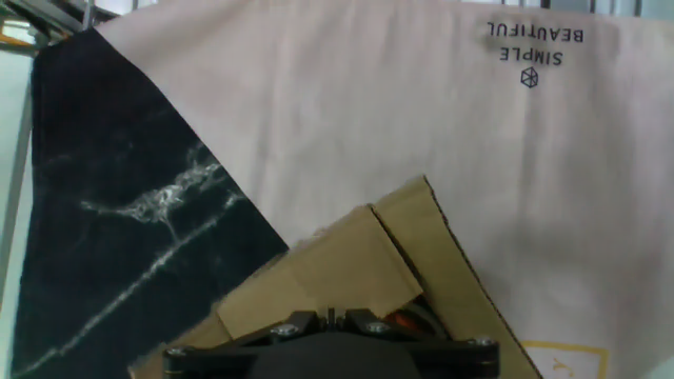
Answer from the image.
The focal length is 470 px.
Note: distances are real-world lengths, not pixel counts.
- point (10, 77) / point (372, 20) distance: 12.5 inches
- point (568, 354) distance from viewpoint: 15.7 inches
- camera-to-point (10, 77) distance: 16.3 inches
- point (372, 20) depth (from camera): 16.2 inches
- point (650, 116) depth estimate: 16.0 inches
- camera-to-point (169, 116) distance: 16.2 inches
- depth to point (61, 113): 15.8 inches
